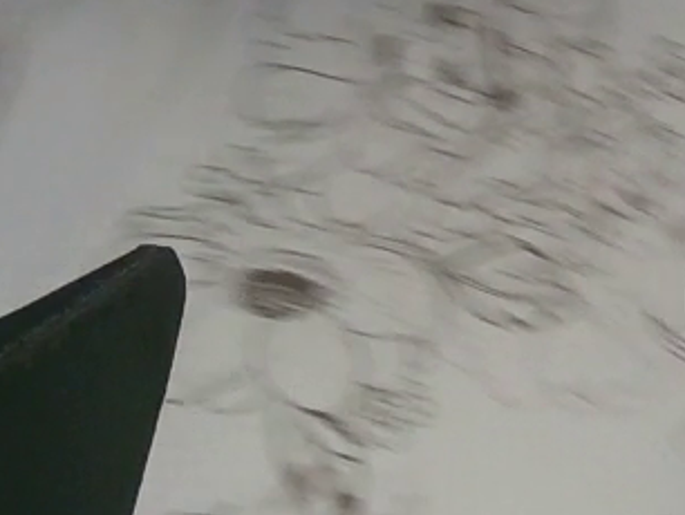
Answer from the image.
Input: How far is it from the point at column 374, row 207 over to the point at column 90, row 345?
A) 0.263 m
B) 0.148 m
C) 0.083 m
Output: B) 0.148 m
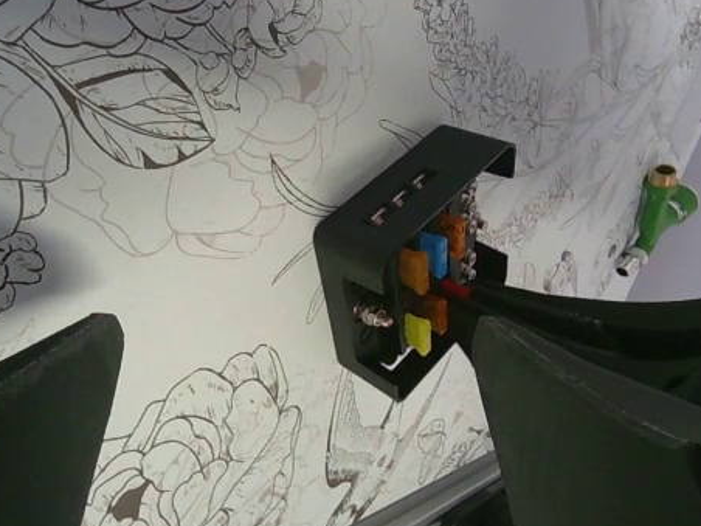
Input: How far is it from the point at column 306, row 194 over to the point at column 493, row 182?
A) 0.150 m
B) 0.079 m
C) 0.285 m
Output: A) 0.150 m
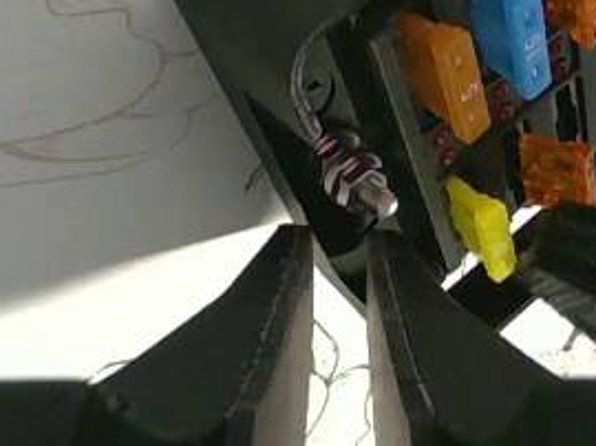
Input: How far is it from the point at column 535, row 12 over to the point at column 299, row 171?
A) 0.011 m
B) 0.022 m
C) 0.006 m
D) 0.043 m
Output: D) 0.043 m
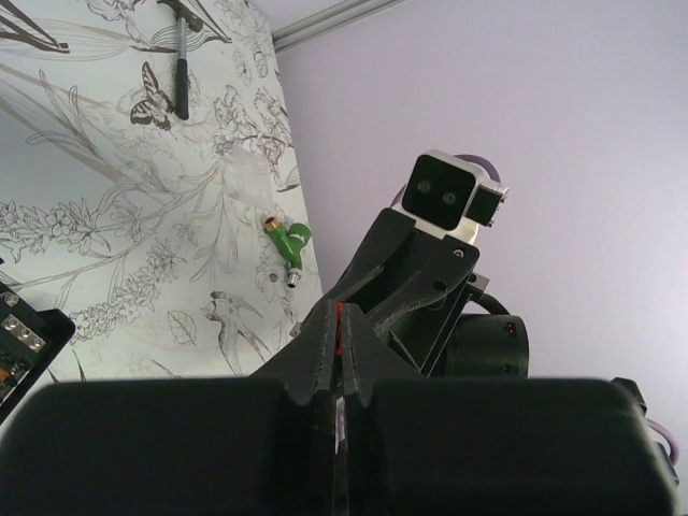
Input: How far is it from the point at column 304, row 175 over to the point at column 418, row 82?
A) 1.188 m
B) 0.577 m
C) 0.280 m
D) 0.136 m
Output: C) 0.280 m
